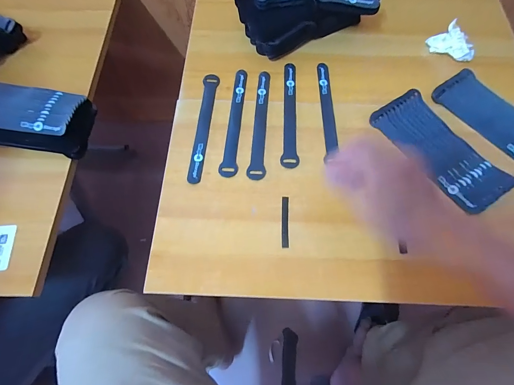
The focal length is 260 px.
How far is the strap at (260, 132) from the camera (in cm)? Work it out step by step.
Endpoints: (268, 73), (255, 180)
Real size ≈ 16.9 cm
Apparent size = √((268 - 255)² + (180 - 73)²) = 108 px
Distance from the camera = focal length · real size / apparent size = 260 · 16.9 / 108 = 40.7 cm
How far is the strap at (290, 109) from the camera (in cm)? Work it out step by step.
Endpoints: (290, 63), (289, 168)
Real size ≈ 16.9 cm
Apparent size = √((290 - 289)² + (168 - 63)²) = 105 px
Distance from the camera = focal length · real size / apparent size = 260 · 16.9 / 105 = 41.8 cm
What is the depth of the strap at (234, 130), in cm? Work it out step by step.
Endpoints: (245, 71), (226, 177)
Real size ≈ 17.1 cm
Apparent size = √((245 - 226)² + (177 - 71)²) = 108 px
Distance from the camera = focal length · real size / apparent size = 260 · 17.1 / 108 = 41.2 cm
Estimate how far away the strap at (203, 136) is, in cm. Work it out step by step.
Endpoints: (212, 74), (194, 184)
Real size ≈ 17.6 cm
Apparent size = √((212 - 194)² + (184 - 74)²) = 111 px
Distance from the camera = focal length · real size / apparent size = 260 · 17.6 / 111 = 41.2 cm
